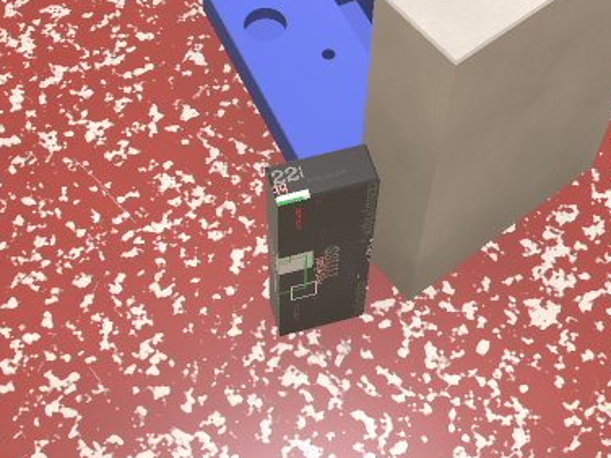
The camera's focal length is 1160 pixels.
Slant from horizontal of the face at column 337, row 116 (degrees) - 0°
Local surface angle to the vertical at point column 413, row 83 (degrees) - 0°
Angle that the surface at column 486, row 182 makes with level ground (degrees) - 90°
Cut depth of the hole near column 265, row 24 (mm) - 7 millimetres
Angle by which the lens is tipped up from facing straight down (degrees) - 30°
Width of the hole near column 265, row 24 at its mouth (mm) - 19 millimetres
